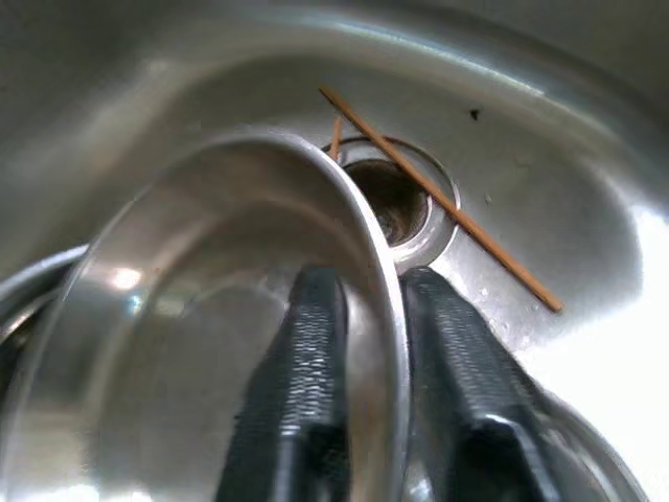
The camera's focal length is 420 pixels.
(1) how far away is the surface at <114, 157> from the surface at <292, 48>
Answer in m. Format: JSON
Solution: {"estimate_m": 0.15}
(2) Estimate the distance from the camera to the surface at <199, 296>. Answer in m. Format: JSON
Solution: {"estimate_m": 0.18}
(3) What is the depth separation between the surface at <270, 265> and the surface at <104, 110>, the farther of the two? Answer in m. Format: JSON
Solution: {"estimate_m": 0.12}
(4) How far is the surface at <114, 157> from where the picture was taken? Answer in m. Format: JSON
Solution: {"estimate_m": 0.29}
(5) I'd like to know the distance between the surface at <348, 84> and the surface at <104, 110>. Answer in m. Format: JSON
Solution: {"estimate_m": 0.17}
